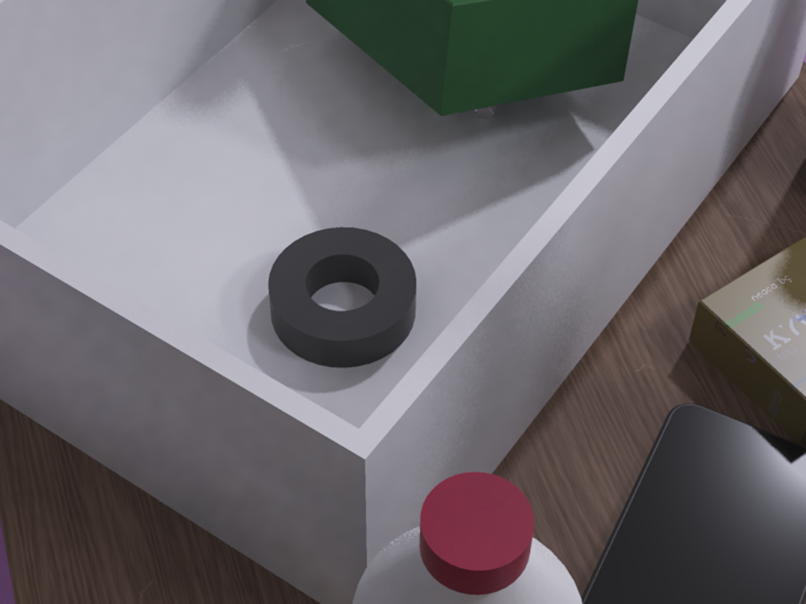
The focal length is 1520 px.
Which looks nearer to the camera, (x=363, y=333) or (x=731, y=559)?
(x=731, y=559)

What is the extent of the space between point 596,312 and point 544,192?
0.09 metres

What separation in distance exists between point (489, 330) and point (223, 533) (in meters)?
0.14

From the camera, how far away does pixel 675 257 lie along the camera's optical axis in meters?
0.70

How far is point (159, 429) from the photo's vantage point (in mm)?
565

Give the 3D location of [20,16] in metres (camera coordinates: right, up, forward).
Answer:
(-0.160, 0.120, 0.637)

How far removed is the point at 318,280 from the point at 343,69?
146mm

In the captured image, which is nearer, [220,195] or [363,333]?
[363,333]

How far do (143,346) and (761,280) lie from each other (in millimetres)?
275

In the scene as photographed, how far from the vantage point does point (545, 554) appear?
439mm

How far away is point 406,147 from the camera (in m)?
0.74

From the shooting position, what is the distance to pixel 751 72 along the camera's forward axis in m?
0.69

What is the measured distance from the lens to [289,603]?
1.916 ft

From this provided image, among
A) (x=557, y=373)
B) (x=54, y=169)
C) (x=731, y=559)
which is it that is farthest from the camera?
(x=54, y=169)

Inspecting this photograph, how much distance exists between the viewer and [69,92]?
2.260ft

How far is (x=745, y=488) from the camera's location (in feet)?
2.00

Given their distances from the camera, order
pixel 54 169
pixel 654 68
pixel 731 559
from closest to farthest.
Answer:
pixel 731 559, pixel 54 169, pixel 654 68

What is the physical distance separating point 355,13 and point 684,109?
0.19 meters

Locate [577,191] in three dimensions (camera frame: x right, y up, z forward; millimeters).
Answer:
(64, 41, 558)

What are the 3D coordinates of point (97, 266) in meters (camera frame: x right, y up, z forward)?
(-0.138, 0.016, 0.687)

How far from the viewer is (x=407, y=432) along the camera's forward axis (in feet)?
1.66
